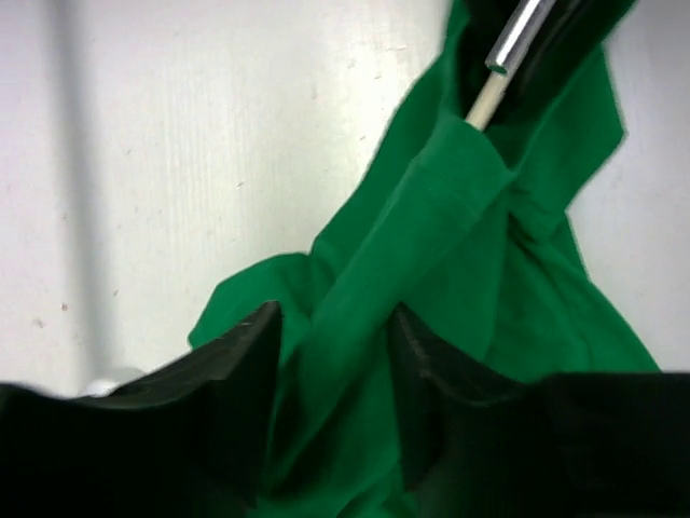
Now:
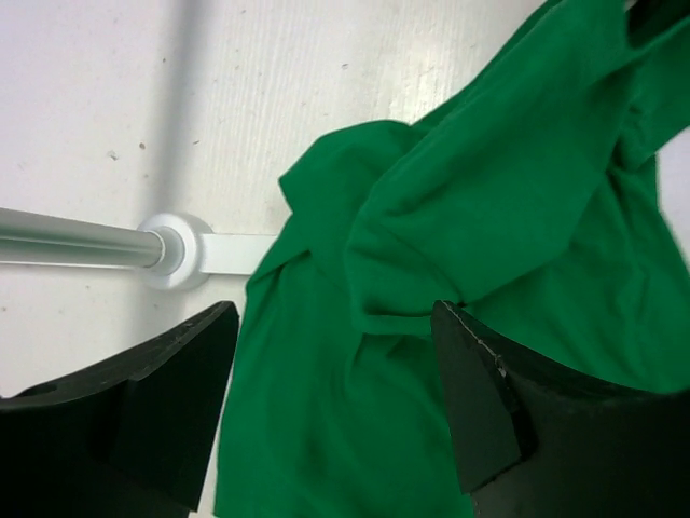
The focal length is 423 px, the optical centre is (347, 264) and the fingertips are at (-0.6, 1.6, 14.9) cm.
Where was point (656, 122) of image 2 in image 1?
[555, 184]
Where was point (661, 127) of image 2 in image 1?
[562, 186]
